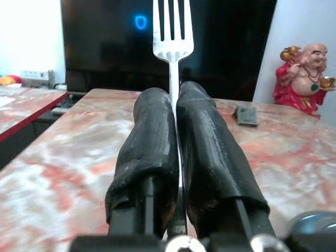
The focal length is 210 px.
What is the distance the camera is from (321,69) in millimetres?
1221

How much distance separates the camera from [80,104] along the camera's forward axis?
0.696 metres

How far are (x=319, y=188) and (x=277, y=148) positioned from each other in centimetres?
15.0

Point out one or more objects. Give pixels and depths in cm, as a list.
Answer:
- fork (174, 49): 11.4 cm

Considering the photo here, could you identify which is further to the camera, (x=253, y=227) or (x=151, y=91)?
(x=151, y=91)

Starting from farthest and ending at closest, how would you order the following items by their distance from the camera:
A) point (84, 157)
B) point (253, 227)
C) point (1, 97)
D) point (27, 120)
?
point (1, 97)
point (27, 120)
point (84, 157)
point (253, 227)

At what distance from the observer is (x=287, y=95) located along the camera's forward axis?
1.241m

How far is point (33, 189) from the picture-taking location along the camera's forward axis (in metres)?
0.309

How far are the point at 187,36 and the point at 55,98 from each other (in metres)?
0.794

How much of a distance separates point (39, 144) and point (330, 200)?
0.551 metres

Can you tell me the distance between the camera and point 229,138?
0.232 ft

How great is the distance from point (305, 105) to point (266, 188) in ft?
3.617

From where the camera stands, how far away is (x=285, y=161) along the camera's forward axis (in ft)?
1.549

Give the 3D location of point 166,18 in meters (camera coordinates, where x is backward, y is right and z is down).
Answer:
(-0.117, 0.000, -0.058)

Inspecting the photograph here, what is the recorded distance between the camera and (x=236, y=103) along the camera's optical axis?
3.029 ft

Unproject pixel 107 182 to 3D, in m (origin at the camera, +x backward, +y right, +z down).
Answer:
(-0.341, -0.096, 0.094)

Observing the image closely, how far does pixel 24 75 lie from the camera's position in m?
1.273

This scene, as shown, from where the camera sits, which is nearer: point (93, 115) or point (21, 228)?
point (21, 228)
